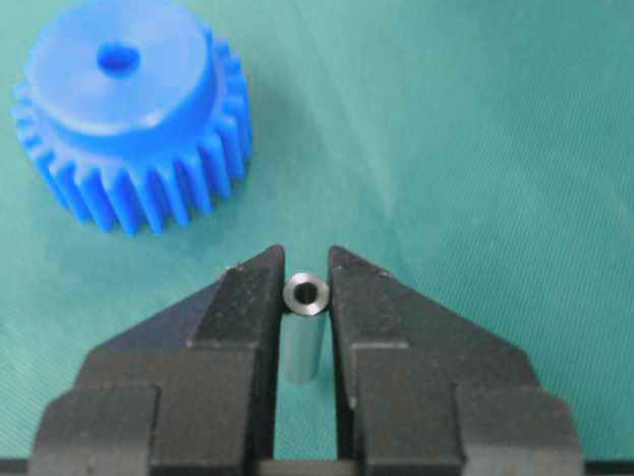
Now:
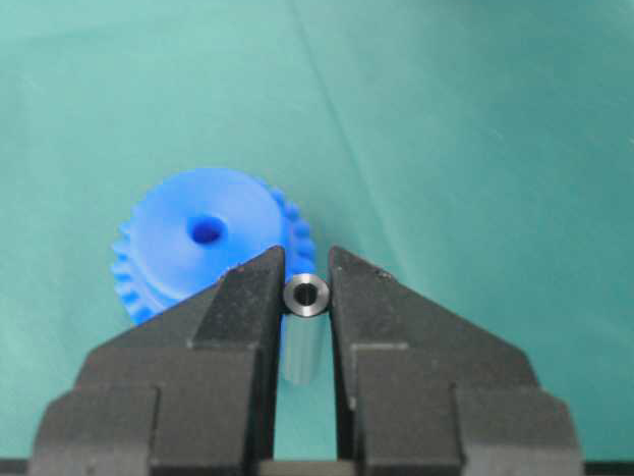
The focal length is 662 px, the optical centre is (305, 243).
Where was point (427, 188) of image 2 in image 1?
[381, 32]
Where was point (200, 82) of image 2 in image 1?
out of view
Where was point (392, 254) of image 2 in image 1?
[342, 101]
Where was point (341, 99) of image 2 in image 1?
out of view
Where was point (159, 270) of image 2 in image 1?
[62, 101]
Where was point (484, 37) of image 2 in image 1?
out of view
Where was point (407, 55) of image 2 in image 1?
out of view
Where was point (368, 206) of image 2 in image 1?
[315, 53]
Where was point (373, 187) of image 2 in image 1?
[320, 34]
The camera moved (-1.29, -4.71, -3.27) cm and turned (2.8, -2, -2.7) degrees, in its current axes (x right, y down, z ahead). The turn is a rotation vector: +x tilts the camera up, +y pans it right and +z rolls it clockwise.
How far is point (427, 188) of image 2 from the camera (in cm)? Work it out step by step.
In image 1: (381, 32)
Lens distortion: small
With the camera's turn undone = (381, 32) rotated by (-2.8, 2, 2.7) degrees = (412, 70)
Shift in y = 70 - 188 = -118 px
Pixels from centre = 70 - 243 = -173 px
Depth = (focal length * move down - pixels from centre * move ahead) / shift = (662 * (-4.71) - (-173) * (-3.27)) / (-118) = (-3118.02 - 565.71) / (-118) = -3683.73 / (-118) = 31.2 cm
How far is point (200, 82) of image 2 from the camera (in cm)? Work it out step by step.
In image 1: out of view, so can't triangulate
Depth by eye ≈ 35.6 cm
